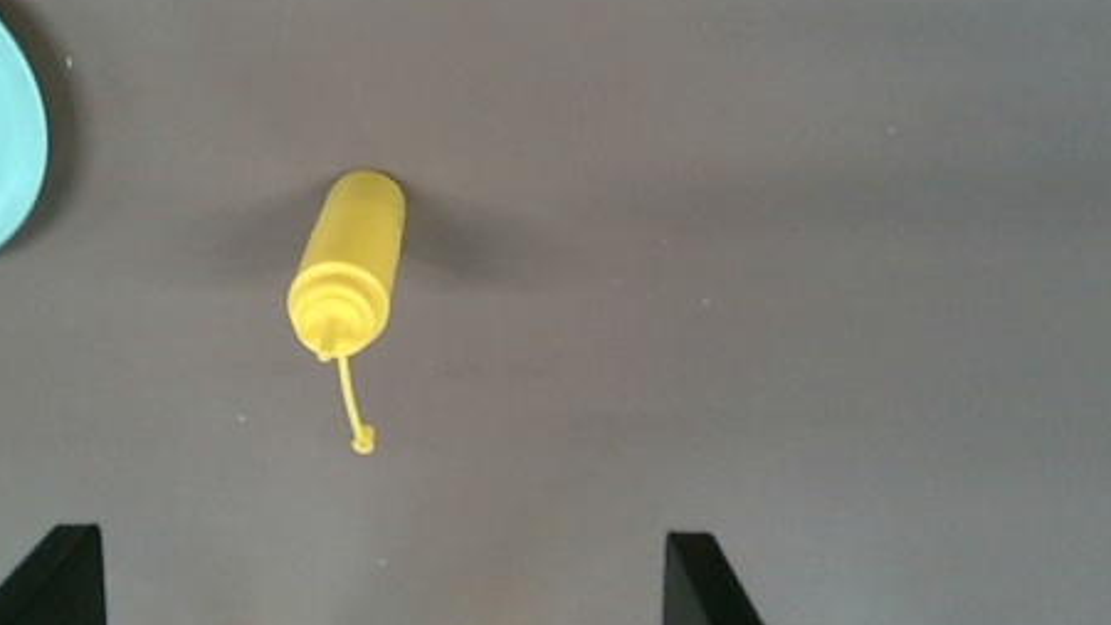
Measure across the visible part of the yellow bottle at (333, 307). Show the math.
Real size ≈ 4.8 cm
Edge pixels: (287, 301), (387, 315)
Apparent size = √((387 - 287)² + (315 - 301)²) = 101 px
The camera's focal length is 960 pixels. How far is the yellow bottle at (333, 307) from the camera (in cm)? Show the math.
Distance = focal length · real size / apparent size = 960 · 4.8 / 101 = 45.6 cm
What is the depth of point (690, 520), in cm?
66.1
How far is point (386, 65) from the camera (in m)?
0.543
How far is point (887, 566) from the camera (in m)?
0.673
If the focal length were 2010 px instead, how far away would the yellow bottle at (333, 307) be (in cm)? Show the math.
Distance = focal length · real size / apparent size = 2010 · 4.8 / 101 = 95.5 cm
